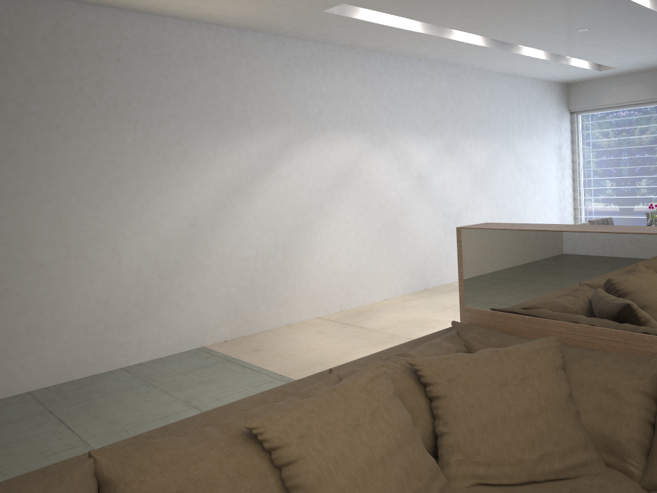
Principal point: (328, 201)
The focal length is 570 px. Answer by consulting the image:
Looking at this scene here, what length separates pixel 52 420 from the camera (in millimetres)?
3080

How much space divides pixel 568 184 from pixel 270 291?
5.56m

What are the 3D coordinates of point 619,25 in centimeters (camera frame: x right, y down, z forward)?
(264, -160, 515)

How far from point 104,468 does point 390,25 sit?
424cm

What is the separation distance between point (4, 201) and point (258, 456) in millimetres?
2917

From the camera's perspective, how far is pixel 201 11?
413 centimetres

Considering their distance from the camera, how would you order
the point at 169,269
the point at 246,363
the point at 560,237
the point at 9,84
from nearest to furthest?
1. the point at 560,237
2. the point at 9,84
3. the point at 246,363
4. the point at 169,269

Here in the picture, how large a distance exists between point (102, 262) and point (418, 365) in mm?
2861

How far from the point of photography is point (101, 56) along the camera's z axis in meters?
3.88

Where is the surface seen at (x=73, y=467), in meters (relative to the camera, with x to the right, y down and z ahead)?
(-0.55, 0.58, 1.23)

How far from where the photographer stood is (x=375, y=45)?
5417mm

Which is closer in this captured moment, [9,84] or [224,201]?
[9,84]

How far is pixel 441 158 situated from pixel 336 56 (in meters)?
1.82

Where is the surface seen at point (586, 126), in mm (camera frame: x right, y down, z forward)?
(3841, -1116, 8436)

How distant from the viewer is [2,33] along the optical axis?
3482 mm

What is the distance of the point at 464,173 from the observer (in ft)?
21.9

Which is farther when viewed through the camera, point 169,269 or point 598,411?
point 169,269

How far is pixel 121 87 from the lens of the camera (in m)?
3.97

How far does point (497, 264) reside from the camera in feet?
7.12

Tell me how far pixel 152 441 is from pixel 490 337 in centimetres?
117

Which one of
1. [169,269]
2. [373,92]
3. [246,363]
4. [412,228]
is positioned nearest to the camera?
[246,363]

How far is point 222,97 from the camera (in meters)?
4.52

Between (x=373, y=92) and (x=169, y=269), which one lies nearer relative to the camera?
(x=169, y=269)
